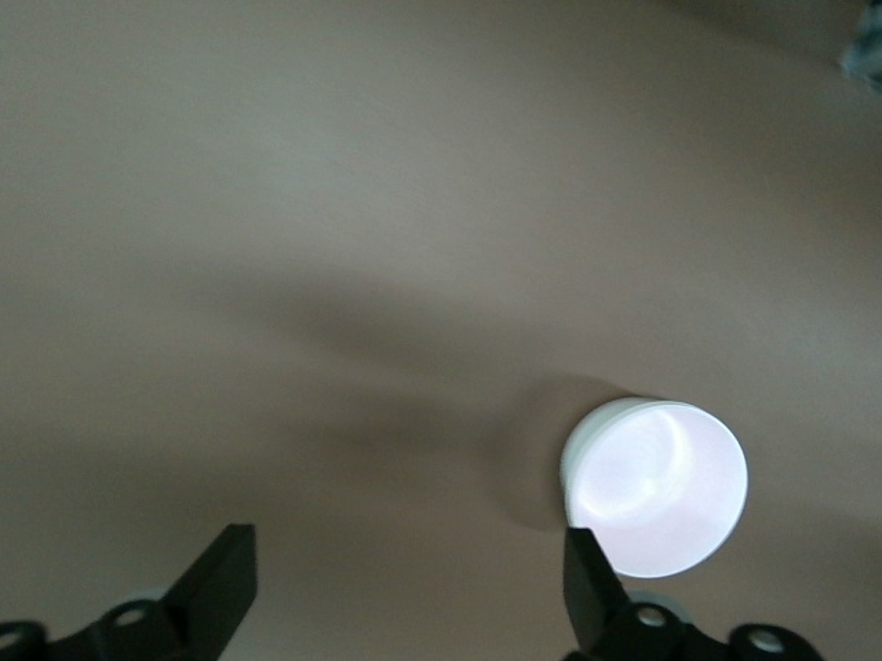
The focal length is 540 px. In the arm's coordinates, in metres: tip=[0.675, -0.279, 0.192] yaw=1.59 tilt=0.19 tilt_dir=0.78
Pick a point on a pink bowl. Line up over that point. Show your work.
Pink bowl: pixel (658, 485)
Spot straight below the gripper: (390, 368)
Offset right in the image ≈ 0.187 m
Offset up in the image ≈ -0.097 m
Image right, in the arm's axes = (cos(yaw), sin(yaw)) = (cos(1.59), sin(1.59)) = (-0.019, 1.000)
Image up, in the arm's axes = (-sin(yaw), cos(yaw)) = (-1.000, -0.019)
Move = offset right * image right + offset up * image up = 0.187 * (-0.019, 1.000) + (-0.097) * (-1.000, -0.019) = (0.093, 0.189) m
Goal = tip + move = (0.675, -0.279) + (0.093, 0.189) = (0.768, -0.090) m
Length of the move = sqrt(0.093^2 + 0.189^2) = 0.211 m
Already lined up (within 0.02 m)? 0.211 >= 0.02, so no
